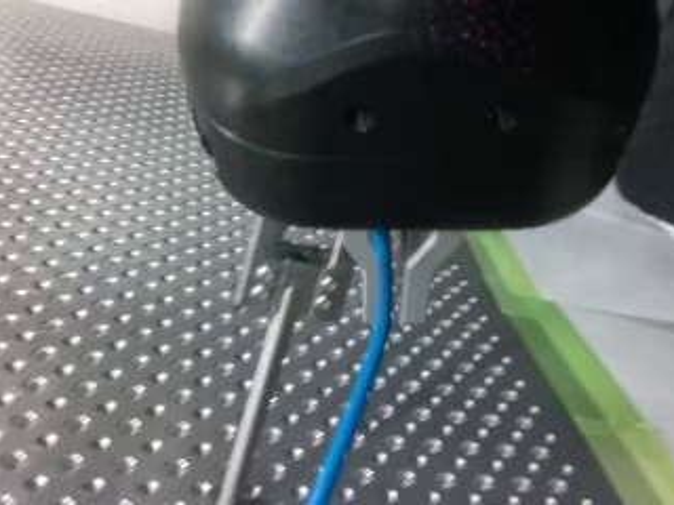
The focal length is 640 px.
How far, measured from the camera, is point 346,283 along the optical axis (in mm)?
192

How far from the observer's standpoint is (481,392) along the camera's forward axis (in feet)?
1.162

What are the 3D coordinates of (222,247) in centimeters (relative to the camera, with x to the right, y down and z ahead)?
(-7.2, -0.3, 40.3)

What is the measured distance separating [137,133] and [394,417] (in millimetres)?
319

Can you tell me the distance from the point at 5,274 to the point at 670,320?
464 mm

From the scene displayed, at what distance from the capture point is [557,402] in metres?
0.362

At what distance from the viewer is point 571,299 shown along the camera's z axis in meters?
0.478

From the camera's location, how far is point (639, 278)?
0.563m

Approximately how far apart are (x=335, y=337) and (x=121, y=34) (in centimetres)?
49.8

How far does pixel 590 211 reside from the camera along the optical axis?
2.283 ft

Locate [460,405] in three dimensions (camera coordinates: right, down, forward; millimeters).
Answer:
(66, 81, 337)

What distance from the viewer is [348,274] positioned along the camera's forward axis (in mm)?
191

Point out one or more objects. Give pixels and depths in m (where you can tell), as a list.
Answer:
- blue cable (361,390)
- thin upright post (258,402): 0.213 m

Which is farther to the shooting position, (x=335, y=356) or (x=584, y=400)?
(x=584, y=400)

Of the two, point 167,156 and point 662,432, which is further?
point 167,156

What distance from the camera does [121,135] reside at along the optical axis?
49.8 centimetres

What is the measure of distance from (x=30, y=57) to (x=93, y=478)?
1.502 ft

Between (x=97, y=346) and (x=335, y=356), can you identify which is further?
(x=335, y=356)
